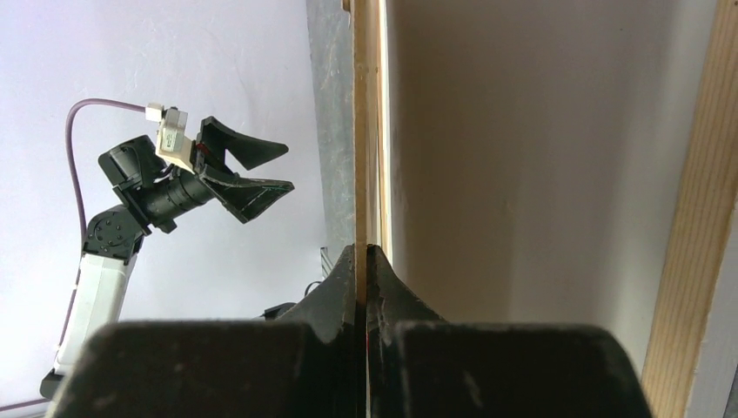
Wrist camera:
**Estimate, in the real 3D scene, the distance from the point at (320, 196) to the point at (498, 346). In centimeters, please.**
91.2

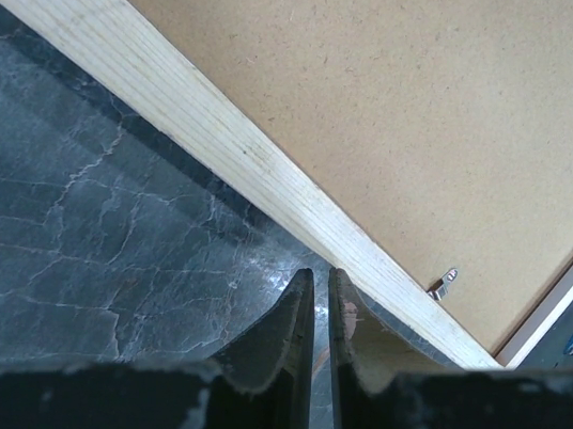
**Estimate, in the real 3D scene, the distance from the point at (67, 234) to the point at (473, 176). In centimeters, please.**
14.2

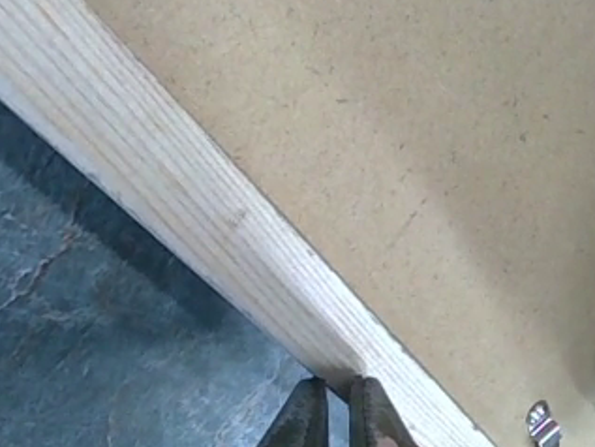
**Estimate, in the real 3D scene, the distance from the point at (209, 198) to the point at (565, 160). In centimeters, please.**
8.9

